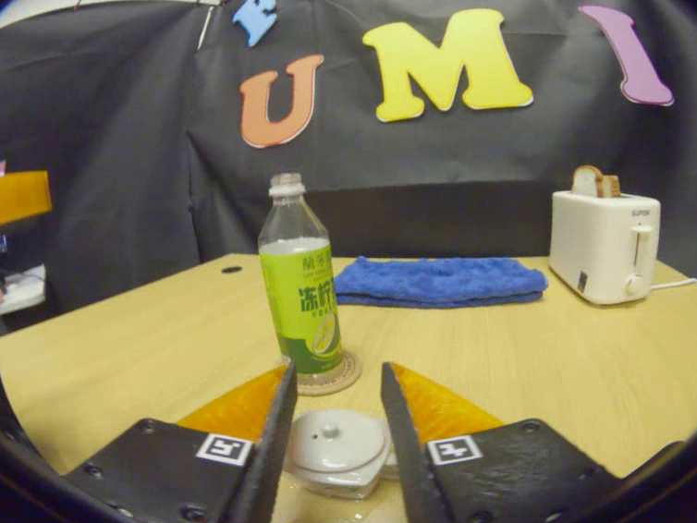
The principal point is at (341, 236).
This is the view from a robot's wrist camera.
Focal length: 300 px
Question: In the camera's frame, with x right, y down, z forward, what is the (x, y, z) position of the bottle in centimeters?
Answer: [-3.7, 0.3, 21.4]

